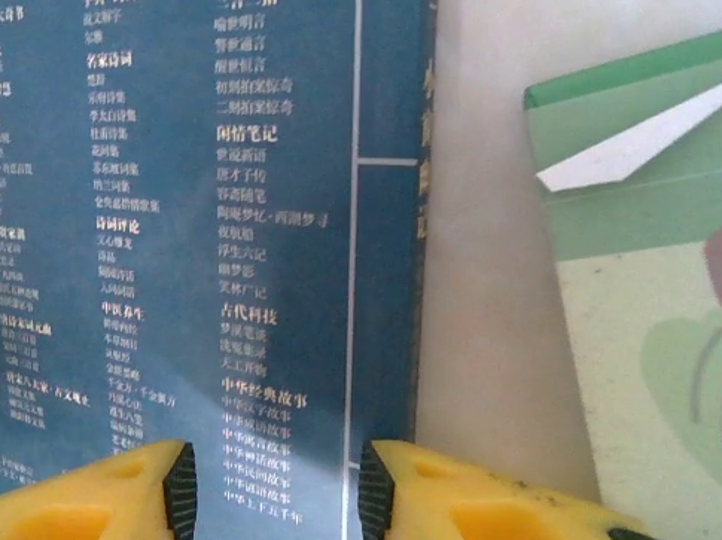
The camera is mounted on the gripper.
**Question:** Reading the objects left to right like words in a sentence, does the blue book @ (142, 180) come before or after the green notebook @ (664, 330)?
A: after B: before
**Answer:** B: before

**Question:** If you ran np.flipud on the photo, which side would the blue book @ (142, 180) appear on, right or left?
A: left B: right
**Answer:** A: left

